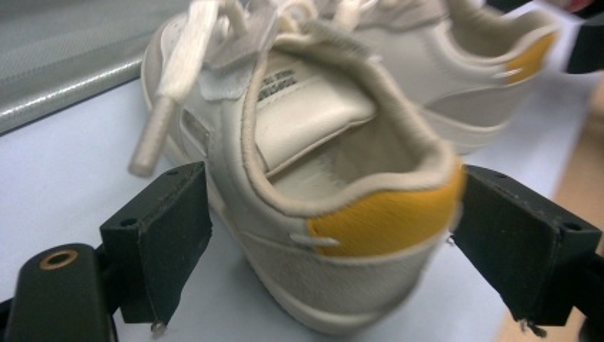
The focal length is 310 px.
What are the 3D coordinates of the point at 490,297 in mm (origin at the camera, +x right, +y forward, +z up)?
(78, 127, -52)

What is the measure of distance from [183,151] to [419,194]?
0.08 m

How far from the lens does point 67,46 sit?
165 millimetres

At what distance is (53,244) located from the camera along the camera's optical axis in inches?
4.35

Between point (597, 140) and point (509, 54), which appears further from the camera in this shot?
point (597, 140)

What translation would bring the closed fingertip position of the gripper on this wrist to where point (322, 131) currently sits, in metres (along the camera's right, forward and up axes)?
(-0.004, -0.024, 0.019)

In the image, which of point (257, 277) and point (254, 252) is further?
point (257, 277)

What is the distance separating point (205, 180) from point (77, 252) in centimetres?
3.6

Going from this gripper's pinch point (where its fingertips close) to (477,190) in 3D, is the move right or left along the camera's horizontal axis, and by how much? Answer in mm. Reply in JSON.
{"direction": "right", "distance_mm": 38}

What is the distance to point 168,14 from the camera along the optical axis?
0.655 feet

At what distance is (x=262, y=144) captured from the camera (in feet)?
0.28

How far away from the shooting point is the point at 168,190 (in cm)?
7.6

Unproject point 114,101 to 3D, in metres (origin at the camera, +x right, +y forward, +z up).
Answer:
(-0.094, 0.154, 0.035)

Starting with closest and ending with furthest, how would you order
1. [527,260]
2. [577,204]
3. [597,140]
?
[527,260] → [577,204] → [597,140]

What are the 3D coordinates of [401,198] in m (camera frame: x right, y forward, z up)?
(0.020, 0.063, -0.006)

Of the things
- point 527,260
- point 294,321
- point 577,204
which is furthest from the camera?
point 577,204

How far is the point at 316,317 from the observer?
0.09 m

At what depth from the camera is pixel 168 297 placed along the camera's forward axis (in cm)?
7.1

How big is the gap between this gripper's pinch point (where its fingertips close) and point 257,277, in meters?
0.04

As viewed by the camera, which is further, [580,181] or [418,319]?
[580,181]

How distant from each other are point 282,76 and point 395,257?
2.35 inches

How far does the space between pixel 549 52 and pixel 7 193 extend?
0.24 metres

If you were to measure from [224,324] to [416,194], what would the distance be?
0.265ft

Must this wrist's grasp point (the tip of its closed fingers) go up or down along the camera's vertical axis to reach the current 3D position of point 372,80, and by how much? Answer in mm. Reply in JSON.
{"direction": "up", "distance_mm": 34}

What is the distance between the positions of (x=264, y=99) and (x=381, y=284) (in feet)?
0.19

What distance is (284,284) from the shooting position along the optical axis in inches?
3.40

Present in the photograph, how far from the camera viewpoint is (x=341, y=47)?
3.53 inches
